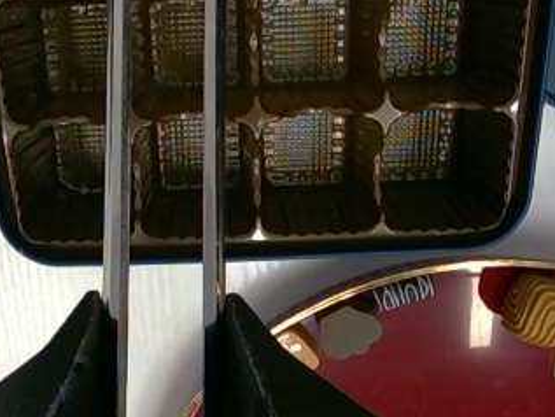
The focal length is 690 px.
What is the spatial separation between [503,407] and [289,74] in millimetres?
185

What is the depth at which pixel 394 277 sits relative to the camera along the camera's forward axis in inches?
11.08

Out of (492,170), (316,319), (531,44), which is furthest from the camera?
(316,319)

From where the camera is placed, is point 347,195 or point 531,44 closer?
point 531,44

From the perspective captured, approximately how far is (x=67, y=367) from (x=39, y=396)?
0.012 metres

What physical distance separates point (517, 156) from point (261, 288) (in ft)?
0.396

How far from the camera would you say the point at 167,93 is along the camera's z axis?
266 mm

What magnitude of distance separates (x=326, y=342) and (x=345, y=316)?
0.58 inches

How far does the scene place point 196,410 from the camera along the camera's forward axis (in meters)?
0.306

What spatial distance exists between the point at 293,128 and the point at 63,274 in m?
0.120

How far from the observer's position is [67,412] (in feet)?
0.272

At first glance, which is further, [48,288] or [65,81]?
[48,288]

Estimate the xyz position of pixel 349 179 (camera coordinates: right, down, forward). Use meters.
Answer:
(0.028, -0.011, 0.280)

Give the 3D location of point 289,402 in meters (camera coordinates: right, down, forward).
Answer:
(0.001, 0.025, 0.089)

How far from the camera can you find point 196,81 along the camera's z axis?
0.269m

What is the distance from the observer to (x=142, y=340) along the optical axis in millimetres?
311

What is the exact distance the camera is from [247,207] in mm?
252

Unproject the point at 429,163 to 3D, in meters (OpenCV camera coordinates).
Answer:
(0.060, -0.018, 0.290)

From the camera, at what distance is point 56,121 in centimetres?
23.4

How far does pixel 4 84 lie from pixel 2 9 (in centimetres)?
2.4

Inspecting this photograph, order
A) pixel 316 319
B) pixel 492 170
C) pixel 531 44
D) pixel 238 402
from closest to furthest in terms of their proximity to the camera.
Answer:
pixel 238 402
pixel 531 44
pixel 492 170
pixel 316 319

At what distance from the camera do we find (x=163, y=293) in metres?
0.305

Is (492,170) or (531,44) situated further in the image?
(492,170)
